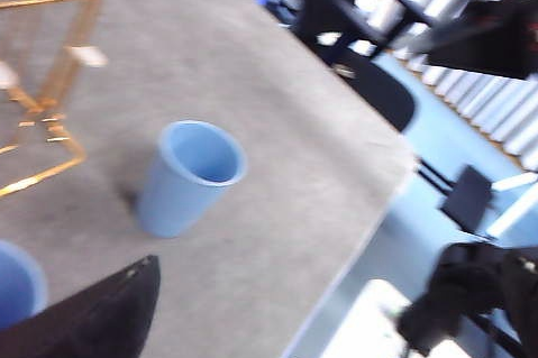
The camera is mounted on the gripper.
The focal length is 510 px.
Q1. Give your best guess for how wide the cup is.
A1. Approximately 7.4 cm.

Q2. How long is the cup from one end to the other?
A2. Approximately 13.0 cm.

Q3. How far is the cup from me, looking through this camera?
A3. Approximately 47.1 cm.

Q4. the depth at the rack?
A4. Approximately 56.2 cm.

